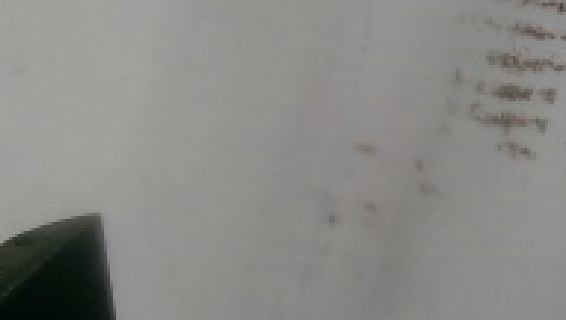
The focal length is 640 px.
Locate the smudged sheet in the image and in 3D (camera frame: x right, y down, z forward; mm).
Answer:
(377, 235), at (39, 31, 258)

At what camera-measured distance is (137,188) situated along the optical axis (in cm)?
28.6

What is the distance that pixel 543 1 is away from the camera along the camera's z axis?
241 millimetres

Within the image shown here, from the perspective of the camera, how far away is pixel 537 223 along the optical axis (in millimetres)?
241

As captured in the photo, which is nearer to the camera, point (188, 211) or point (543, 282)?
point (543, 282)

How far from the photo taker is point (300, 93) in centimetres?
26.6

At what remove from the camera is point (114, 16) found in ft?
0.94

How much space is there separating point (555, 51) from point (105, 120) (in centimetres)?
18.9

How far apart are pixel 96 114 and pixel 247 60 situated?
7.3 cm

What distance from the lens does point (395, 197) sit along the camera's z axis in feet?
0.84

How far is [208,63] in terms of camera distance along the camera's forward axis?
277mm

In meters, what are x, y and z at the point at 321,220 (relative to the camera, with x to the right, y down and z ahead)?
(0.016, 0.025, 0.264)

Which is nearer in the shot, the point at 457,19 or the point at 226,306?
the point at 457,19

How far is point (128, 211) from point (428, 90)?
0.14 meters

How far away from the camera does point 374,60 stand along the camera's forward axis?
0.26 meters

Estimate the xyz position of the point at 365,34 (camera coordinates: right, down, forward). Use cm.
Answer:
(3.4, -5.0, 25.9)

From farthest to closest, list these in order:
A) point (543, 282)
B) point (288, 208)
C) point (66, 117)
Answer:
point (66, 117)
point (288, 208)
point (543, 282)

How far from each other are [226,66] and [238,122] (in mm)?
24
